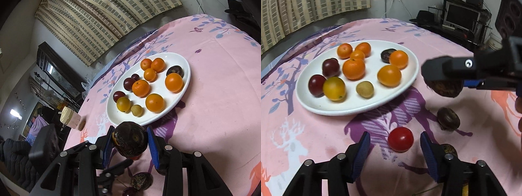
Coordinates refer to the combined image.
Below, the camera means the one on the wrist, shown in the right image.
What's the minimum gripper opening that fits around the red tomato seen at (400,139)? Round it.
0.03 meters
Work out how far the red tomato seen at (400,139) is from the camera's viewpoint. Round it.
0.13 meters
